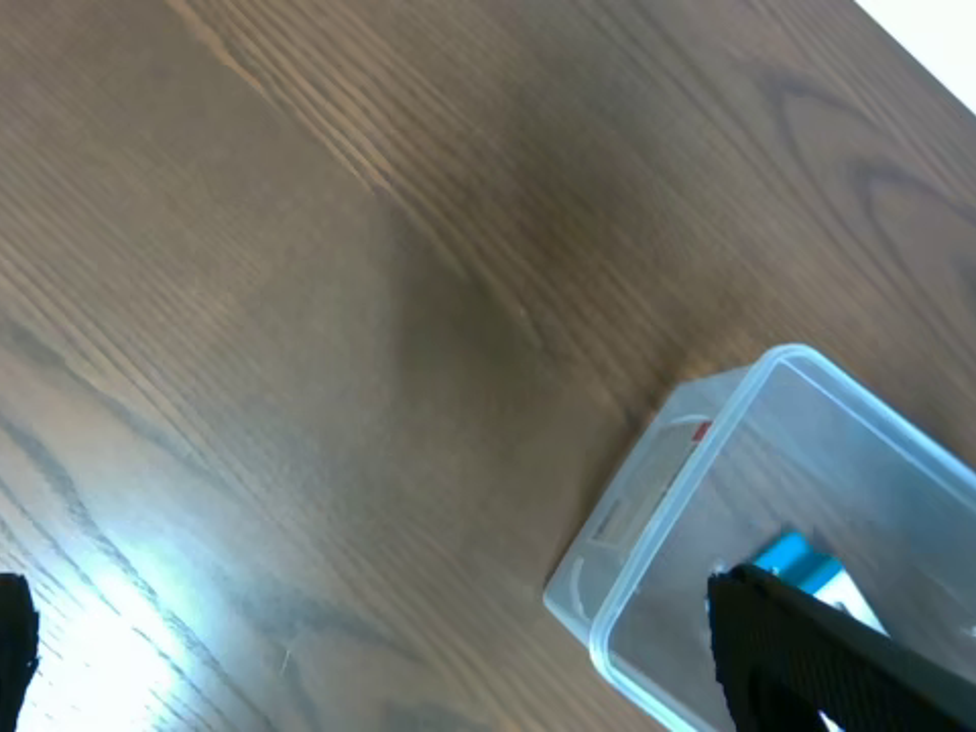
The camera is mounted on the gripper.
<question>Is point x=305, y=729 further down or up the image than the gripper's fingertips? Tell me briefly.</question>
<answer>Point x=305, y=729 is further down in the image.</answer>
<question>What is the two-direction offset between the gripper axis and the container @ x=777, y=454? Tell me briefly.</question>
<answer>Go 9.5 inches to the right and 6.3 inches down.</answer>
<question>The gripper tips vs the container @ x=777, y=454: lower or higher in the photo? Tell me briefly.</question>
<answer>In the photo, the gripper tips appear lower than the container @ x=777, y=454.</answer>
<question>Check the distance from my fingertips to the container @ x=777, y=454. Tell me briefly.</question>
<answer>The container @ x=777, y=454 sits 15.8 inches from the gripper's fingertips.</answer>
